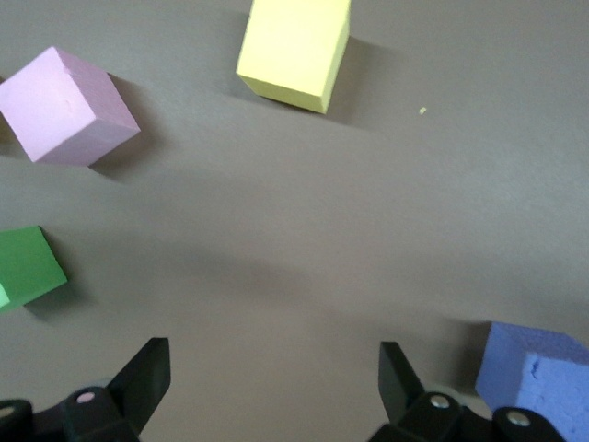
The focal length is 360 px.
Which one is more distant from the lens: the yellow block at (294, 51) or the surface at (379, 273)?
the surface at (379, 273)

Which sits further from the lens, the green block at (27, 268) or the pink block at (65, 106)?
the green block

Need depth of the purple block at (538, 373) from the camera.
23.4 centimeters

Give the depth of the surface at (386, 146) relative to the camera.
28.5 centimeters

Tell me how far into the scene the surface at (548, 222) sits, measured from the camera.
27.6 centimeters

